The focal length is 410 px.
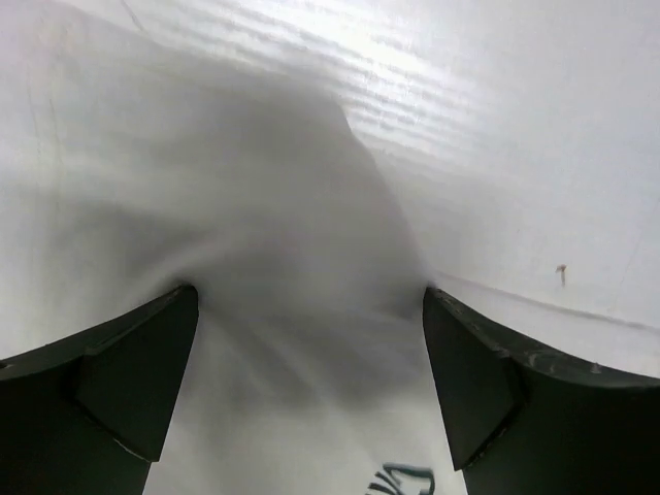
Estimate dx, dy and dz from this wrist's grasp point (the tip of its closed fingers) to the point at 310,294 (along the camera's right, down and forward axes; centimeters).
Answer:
(0.1, -0.1, 0.3)

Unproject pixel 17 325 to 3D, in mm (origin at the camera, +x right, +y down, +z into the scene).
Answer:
(-112, 27, 147)

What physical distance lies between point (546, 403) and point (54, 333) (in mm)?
160

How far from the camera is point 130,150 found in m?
0.129

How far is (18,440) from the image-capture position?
0.213ft

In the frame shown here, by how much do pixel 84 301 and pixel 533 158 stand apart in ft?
0.556

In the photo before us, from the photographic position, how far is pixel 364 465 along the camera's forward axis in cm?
18.5

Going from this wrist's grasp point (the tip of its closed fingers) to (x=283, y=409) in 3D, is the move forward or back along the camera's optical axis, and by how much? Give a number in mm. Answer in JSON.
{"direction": "forward", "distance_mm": 21}

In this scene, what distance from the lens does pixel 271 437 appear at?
17.5cm

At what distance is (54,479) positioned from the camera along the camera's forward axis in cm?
7.6

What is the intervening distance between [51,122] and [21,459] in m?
0.100

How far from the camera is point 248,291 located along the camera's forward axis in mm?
150

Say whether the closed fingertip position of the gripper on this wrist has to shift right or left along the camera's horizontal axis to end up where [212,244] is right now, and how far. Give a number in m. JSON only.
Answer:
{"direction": "left", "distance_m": 0.033}

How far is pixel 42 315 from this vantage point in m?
0.146

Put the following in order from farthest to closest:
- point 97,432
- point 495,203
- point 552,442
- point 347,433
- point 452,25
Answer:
point 347,433 → point 495,203 → point 452,25 → point 97,432 → point 552,442

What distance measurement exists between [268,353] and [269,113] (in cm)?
9.0

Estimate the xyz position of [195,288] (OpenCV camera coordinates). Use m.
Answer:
(-0.046, 0.013, 0.148)

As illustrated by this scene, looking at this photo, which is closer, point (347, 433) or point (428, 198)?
point (428, 198)

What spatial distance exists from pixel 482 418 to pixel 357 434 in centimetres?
9.9

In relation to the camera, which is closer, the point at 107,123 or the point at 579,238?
the point at 107,123

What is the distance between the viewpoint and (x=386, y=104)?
132 mm

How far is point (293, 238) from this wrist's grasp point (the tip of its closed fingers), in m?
0.022

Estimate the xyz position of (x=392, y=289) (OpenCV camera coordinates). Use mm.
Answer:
(27, 14, 155)

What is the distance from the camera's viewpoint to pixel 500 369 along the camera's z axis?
82mm

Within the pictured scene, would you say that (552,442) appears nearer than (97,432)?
Yes

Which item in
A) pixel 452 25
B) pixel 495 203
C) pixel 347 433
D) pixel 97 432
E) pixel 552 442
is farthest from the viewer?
pixel 347 433

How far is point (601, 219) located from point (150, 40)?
0.555 ft
